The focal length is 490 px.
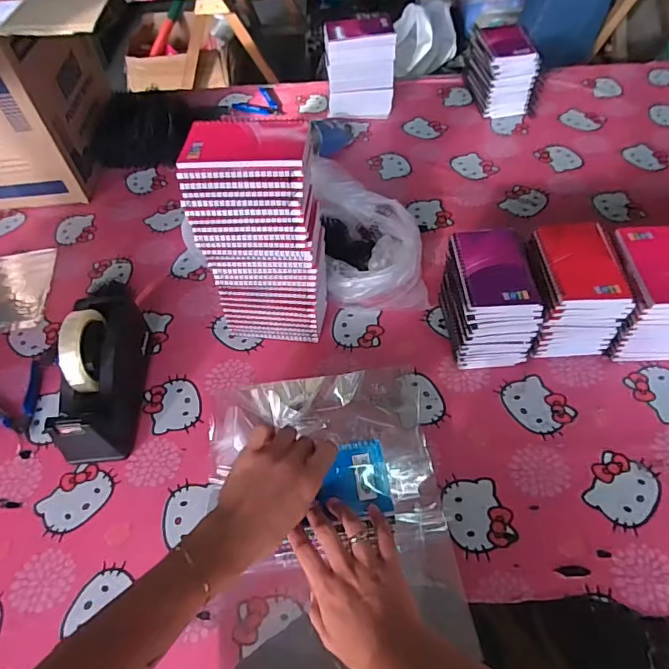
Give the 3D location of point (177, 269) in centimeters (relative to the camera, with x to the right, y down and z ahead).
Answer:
(-26.5, -11.0, 83.4)

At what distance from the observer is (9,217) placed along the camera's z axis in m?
0.963

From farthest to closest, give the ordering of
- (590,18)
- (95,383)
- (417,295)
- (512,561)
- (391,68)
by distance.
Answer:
(590,18) > (391,68) > (417,295) > (95,383) > (512,561)

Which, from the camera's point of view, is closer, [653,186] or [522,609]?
[522,609]

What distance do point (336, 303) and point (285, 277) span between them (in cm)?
15.1

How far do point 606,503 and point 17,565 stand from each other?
2.182 ft

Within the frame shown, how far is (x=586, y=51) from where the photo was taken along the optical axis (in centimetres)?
182.5

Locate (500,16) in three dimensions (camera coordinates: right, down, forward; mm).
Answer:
(815, -1562, 2418)

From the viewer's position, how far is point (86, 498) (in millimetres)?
598

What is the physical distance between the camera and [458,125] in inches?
41.14

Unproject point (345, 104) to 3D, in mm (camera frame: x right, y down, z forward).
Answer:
(24, -497, 1065)

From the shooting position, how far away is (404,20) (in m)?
2.111

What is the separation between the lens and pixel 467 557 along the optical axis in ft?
1.737

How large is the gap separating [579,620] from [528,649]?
6.4 centimetres

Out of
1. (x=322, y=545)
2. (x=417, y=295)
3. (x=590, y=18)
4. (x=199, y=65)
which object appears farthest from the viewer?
(x=199, y=65)

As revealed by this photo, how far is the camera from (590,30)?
179.0 centimetres

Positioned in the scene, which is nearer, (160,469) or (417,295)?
(160,469)

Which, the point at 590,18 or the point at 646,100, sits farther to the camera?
the point at 590,18

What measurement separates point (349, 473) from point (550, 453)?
254mm

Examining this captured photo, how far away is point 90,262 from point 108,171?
258mm

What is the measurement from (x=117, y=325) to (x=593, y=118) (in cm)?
101.0

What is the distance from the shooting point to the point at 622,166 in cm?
92.7

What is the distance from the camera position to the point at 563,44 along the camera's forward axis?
5.960 feet
